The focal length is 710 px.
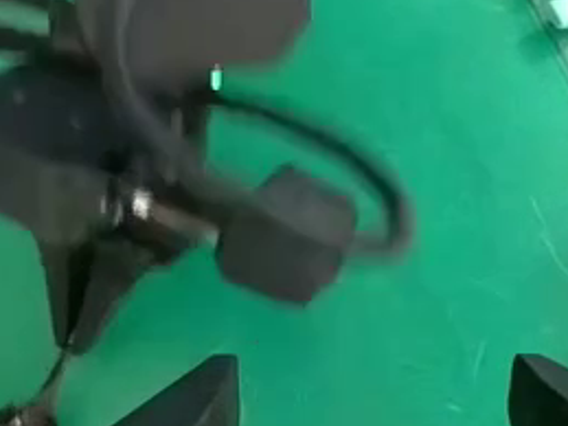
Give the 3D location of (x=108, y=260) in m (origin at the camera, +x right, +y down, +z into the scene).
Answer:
(-0.069, 0.019, 0.287)

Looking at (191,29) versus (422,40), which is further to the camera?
(422,40)

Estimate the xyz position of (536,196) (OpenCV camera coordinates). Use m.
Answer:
(0.148, -0.010, 0.410)

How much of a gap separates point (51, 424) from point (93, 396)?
23 millimetres

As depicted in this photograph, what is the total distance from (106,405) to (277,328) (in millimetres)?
94

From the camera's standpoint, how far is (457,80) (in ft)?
1.426

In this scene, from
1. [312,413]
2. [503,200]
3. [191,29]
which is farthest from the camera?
[503,200]

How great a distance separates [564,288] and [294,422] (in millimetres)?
169

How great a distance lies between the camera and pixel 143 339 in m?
0.366

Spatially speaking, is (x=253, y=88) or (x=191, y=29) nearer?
(x=191, y=29)

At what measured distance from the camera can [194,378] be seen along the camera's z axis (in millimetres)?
95

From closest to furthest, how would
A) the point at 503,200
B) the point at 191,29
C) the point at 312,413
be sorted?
the point at 191,29
the point at 312,413
the point at 503,200

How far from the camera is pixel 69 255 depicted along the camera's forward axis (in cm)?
29.3

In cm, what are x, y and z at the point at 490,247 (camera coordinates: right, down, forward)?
(11.7, 1.9, 39.7)

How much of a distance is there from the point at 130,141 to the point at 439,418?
22.5 cm

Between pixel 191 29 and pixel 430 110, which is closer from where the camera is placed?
pixel 191 29

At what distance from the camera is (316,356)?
0.368 m

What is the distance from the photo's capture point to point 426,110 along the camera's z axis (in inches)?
16.74

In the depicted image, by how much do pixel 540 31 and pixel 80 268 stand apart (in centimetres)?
32.1

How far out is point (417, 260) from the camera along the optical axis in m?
0.391

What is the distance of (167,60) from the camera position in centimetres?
18.6

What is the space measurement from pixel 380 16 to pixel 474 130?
9.3 centimetres

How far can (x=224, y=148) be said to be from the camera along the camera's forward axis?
40.8cm
